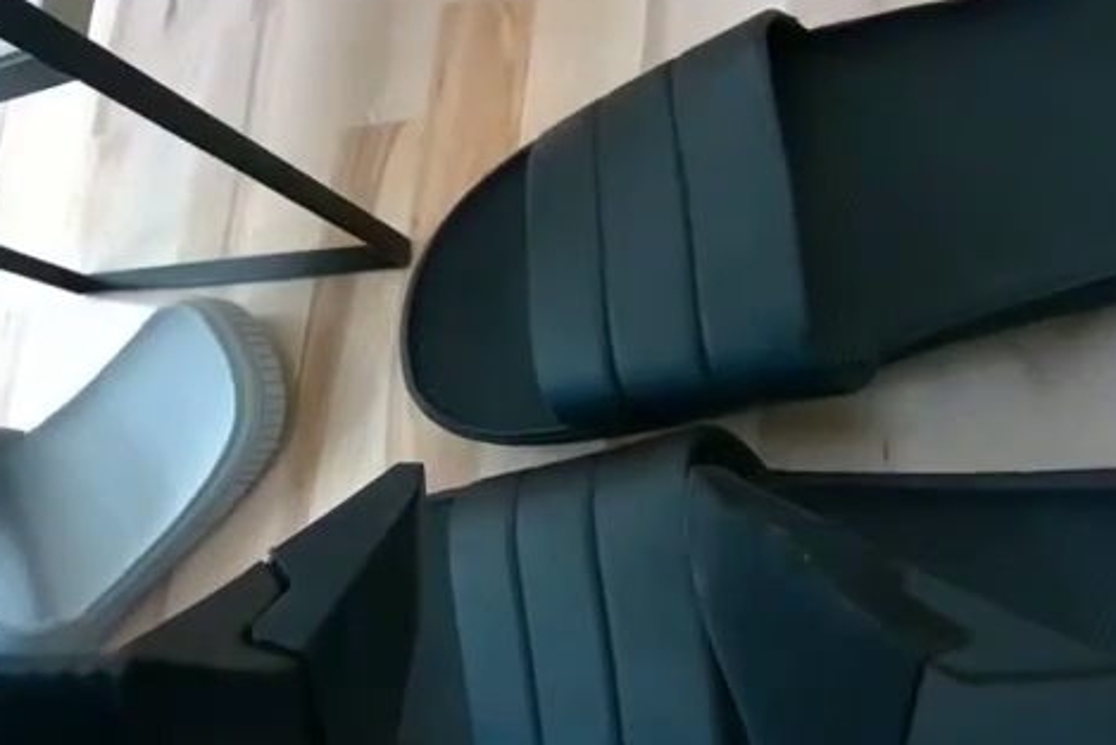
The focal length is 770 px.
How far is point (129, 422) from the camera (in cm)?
32.0
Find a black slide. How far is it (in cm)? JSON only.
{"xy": [879, 186], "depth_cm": 19.1}
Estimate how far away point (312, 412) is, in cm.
29.9
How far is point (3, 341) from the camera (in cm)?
40.7
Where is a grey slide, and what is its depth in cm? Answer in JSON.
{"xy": [60, 512], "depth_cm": 33.7}
